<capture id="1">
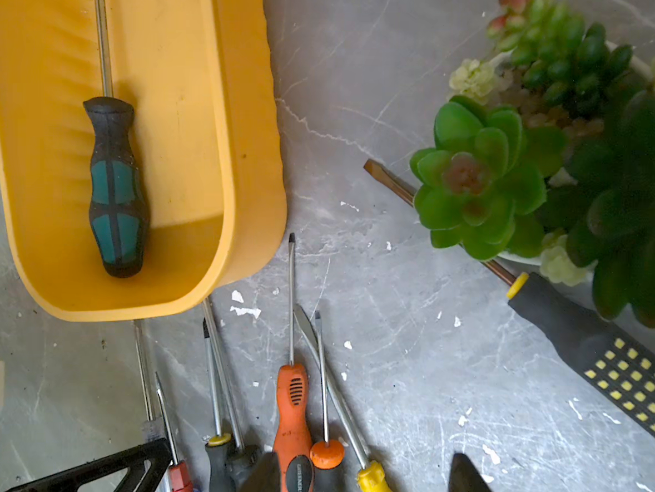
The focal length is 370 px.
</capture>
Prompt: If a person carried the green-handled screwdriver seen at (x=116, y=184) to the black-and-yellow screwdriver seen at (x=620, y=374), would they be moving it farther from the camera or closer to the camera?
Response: closer

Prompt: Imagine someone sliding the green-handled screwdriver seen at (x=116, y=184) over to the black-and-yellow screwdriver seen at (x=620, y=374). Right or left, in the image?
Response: right

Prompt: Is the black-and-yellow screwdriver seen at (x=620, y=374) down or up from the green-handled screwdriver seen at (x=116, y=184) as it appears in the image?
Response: down

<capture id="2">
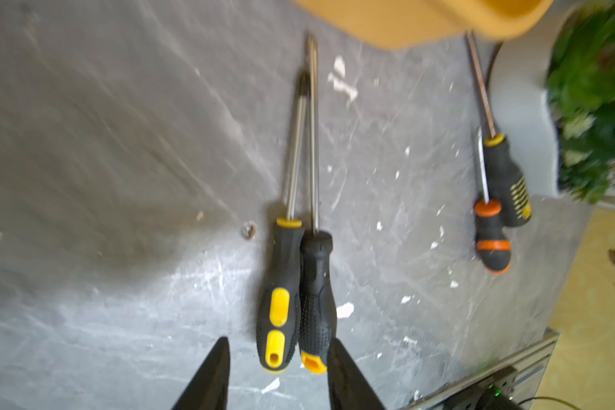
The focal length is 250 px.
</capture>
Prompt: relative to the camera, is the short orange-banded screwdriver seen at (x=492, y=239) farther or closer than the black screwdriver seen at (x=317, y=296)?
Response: farther

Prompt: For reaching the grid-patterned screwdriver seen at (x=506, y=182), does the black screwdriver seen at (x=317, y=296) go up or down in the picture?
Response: up

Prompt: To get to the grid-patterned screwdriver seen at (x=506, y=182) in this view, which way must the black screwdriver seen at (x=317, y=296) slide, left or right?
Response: right

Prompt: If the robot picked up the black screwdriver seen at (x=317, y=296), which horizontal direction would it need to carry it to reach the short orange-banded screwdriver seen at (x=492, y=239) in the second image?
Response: right

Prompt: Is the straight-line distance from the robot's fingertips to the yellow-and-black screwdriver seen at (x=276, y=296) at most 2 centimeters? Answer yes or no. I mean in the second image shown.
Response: No

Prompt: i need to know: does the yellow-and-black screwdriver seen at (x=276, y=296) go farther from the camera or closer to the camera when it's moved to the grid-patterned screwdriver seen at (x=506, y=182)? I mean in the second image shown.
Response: farther

